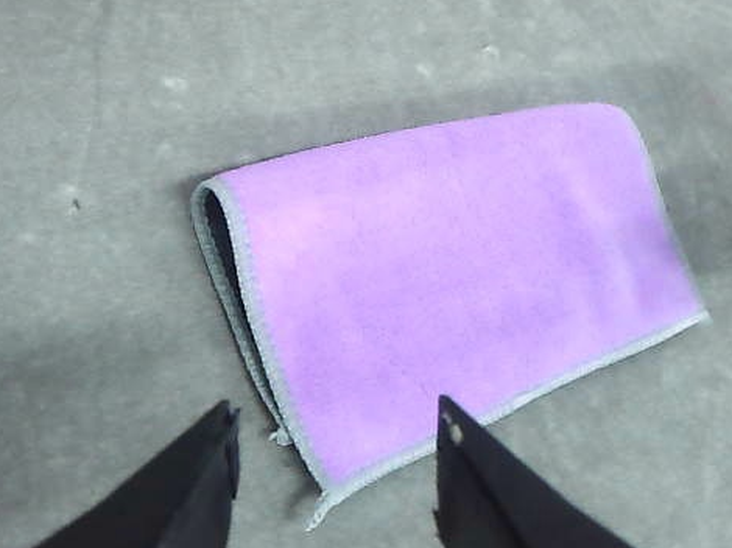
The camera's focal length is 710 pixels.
### Teleop here, how wide is the cloth so I can set the jaws?
About 132 millimetres.

### Let me know the depth of the cloth.
About 315 millimetres.

